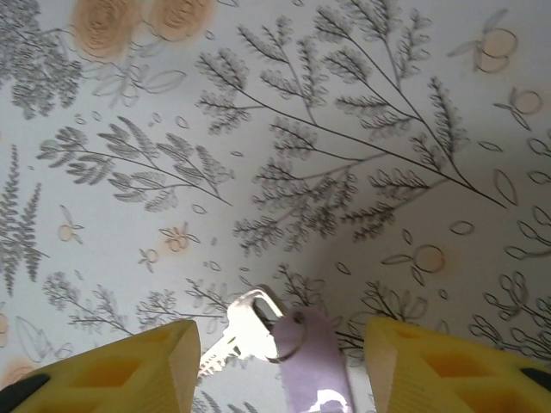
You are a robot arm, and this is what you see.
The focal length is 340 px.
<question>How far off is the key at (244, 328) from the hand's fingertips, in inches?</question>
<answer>1.5 in</answer>
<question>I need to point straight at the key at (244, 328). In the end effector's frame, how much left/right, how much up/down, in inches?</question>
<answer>left by 0.5 in; down by 1.0 in</answer>
